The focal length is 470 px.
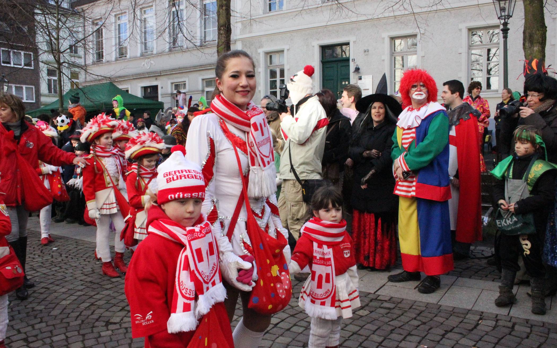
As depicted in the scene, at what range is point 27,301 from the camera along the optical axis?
16.1ft

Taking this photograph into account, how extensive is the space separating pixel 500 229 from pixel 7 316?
13.9 ft

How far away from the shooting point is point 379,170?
5242 mm

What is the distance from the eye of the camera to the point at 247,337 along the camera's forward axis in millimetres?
2721

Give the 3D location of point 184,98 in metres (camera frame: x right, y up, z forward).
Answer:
(-4.12, 3.31, 20.44)

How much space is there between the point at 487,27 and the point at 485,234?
34.7 ft

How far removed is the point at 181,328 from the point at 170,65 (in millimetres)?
23295

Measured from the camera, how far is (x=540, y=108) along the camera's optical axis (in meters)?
4.64

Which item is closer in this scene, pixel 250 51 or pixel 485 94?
pixel 485 94

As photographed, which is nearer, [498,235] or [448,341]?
[448,341]

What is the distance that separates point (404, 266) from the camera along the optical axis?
493 cm

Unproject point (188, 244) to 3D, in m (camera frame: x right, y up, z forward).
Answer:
(-0.42, -0.33, 2.18)

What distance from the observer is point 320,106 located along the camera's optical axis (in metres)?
5.44

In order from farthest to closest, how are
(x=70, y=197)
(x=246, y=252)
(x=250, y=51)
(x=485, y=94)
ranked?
(x=250, y=51)
(x=485, y=94)
(x=70, y=197)
(x=246, y=252)

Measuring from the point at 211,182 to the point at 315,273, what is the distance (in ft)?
3.72

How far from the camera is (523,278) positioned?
4836 mm

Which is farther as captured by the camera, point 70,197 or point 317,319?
point 70,197

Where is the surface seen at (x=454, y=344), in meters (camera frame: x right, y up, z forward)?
(1.35, -1.31, 3.58)

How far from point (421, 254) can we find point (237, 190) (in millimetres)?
2835

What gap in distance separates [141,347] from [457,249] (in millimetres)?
3966

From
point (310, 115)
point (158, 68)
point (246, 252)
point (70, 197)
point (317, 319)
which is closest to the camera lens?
point (246, 252)

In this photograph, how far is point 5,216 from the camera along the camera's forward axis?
11.5 feet

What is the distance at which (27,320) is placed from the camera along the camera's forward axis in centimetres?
439
